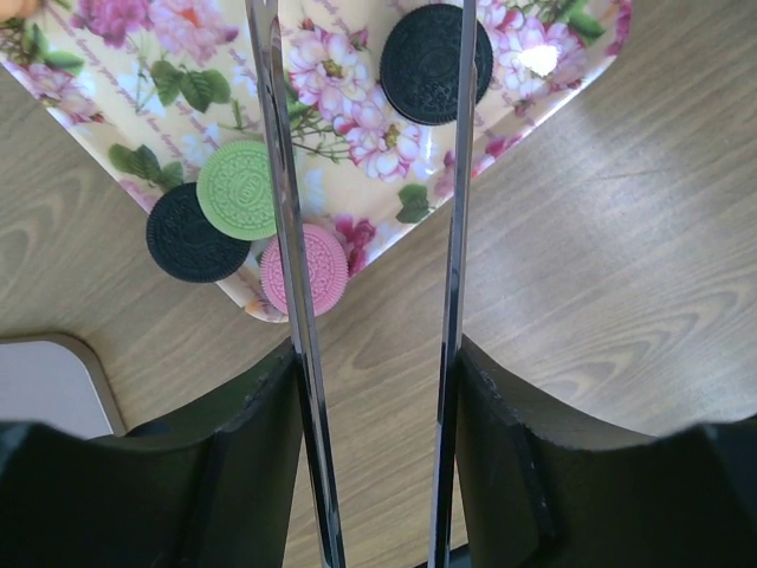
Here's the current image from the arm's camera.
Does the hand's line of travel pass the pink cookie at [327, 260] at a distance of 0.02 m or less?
nope

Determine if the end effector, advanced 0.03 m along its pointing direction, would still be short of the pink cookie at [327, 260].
yep

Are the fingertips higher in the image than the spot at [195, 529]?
yep

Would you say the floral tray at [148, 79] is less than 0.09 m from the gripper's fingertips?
nope

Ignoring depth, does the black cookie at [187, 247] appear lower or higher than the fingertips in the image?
higher

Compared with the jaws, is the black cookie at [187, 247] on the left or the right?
left

